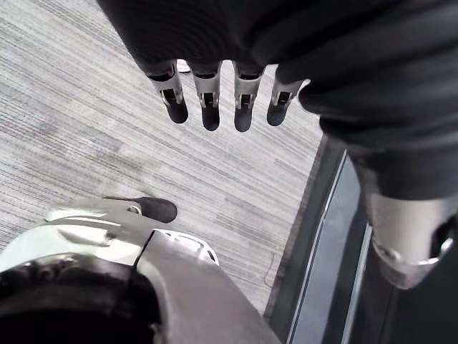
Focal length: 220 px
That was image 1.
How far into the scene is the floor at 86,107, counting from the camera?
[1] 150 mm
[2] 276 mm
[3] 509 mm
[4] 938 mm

3

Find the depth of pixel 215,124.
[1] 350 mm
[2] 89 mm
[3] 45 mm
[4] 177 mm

4

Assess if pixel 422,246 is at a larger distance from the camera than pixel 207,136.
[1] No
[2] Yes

1

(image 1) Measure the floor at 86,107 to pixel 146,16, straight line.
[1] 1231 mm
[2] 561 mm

2

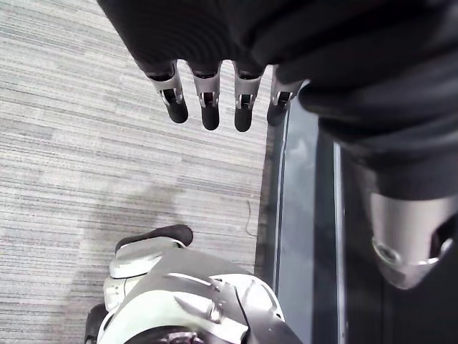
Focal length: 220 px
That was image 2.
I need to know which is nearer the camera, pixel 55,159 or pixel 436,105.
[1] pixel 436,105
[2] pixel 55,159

1

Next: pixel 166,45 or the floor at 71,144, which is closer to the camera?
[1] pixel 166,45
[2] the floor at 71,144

1

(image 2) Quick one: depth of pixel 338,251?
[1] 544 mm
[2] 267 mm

1

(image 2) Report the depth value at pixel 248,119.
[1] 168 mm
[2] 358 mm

1

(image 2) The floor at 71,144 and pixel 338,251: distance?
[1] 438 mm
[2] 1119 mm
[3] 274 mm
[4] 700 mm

4

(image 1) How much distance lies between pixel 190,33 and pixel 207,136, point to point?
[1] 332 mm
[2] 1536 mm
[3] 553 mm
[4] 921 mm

3

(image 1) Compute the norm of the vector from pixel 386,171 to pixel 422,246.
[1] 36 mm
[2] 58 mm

1

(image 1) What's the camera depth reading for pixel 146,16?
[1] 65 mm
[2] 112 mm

1

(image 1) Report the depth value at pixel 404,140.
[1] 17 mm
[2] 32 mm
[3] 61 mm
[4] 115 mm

3

